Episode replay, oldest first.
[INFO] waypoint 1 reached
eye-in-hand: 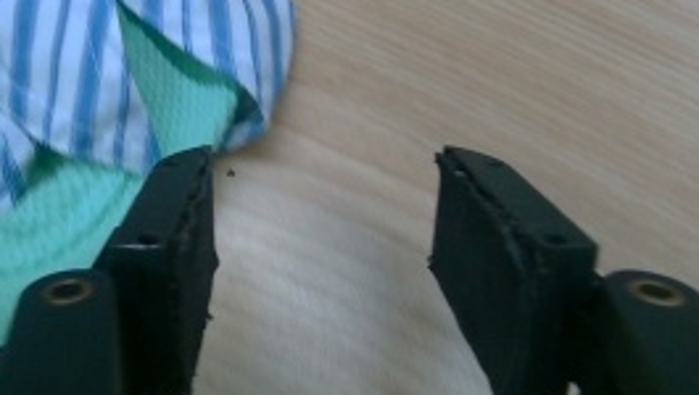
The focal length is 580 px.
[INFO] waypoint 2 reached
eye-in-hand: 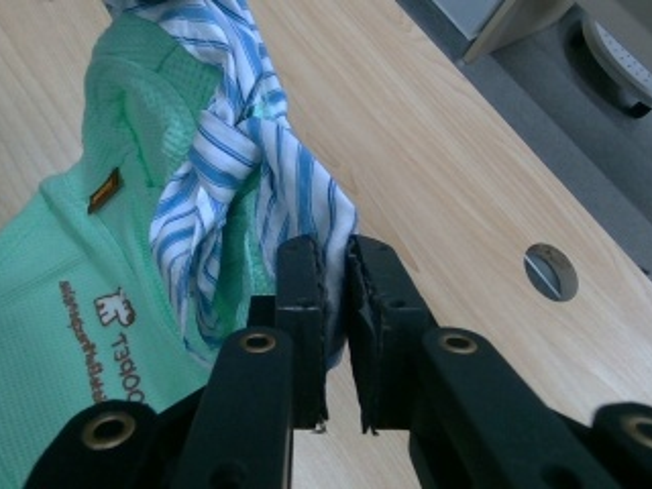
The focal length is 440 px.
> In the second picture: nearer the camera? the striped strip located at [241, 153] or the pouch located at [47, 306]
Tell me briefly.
Looks like the striped strip.
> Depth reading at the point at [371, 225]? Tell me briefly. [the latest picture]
Close to 322 millimeters.
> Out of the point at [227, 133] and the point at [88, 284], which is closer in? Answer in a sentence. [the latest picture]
The point at [227, 133] is closer.
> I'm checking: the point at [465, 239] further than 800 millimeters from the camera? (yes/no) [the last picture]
No.
